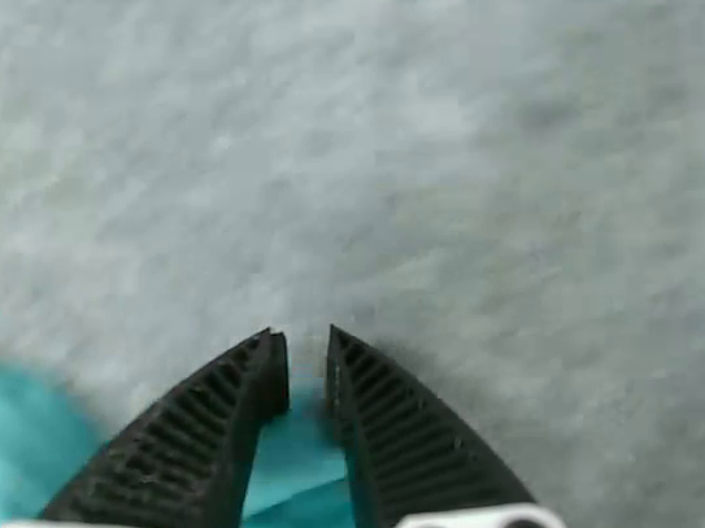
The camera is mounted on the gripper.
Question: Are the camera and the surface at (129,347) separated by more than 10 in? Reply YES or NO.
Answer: NO

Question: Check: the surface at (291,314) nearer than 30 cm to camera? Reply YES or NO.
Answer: YES

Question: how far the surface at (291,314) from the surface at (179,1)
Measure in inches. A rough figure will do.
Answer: 3 in

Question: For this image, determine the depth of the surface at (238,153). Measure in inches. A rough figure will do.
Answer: 5 in

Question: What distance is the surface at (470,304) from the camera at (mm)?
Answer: 138 mm

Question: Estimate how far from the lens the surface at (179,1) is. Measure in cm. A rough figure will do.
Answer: 13 cm

